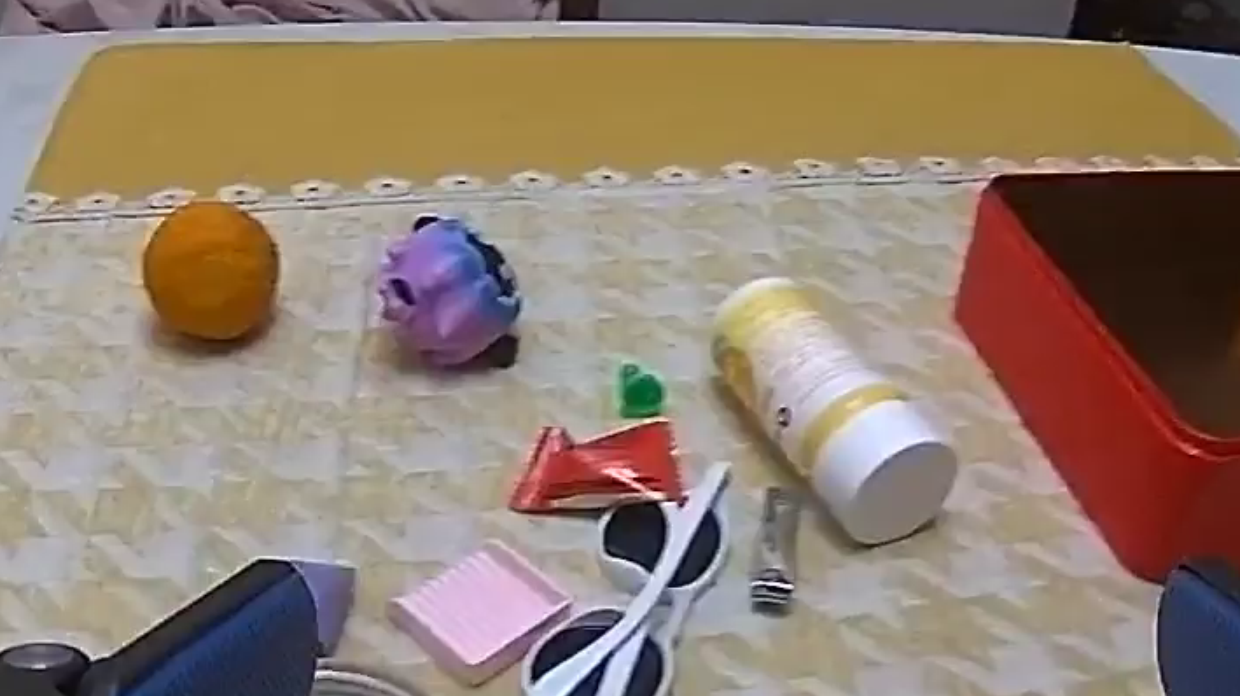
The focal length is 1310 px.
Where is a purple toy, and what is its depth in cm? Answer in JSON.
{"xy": [446, 282], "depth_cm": 47.6}
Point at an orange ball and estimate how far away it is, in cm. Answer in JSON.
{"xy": [212, 257], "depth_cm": 47.0}
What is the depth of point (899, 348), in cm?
54.9
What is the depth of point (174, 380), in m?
0.47
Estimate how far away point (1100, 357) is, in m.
0.45
